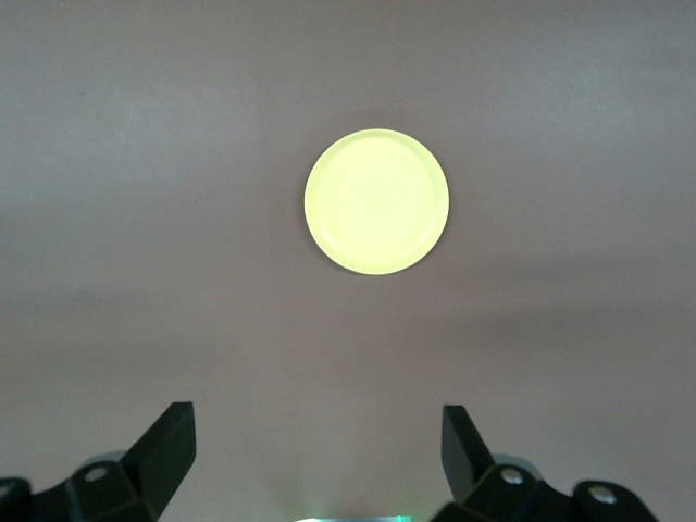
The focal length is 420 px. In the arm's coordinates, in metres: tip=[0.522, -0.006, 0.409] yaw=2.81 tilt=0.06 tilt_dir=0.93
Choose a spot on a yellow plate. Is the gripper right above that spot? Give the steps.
Yellow plate: pixel (375, 193)
Where the gripper would land: (345, 255)
Gap right in the image ≈ 0.040 m
Gap up in the image ≈ 0.081 m
Image right, in the arm's axes = (cos(yaw), sin(yaw)) = (cos(2.81), sin(2.81)) = (-0.946, 0.326)
Image up, in the arm's axes = (-sin(yaw), cos(yaw)) = (-0.326, -0.946)
Move = gap right × image right + gap up × image up = 0.040 × (-0.946, 0.326) + 0.081 × (-0.326, -0.946) = (-0.064, -0.064) m
Target = tip + move = (0.522, -0.006) + (-0.064, -0.064) = (0.458, -0.070) m
Distance to move = √((-0.064)² + (-0.064)²) = 0.091 m
Lined up (within 0.02 m)? 0.091 ≥ 0.02, so no
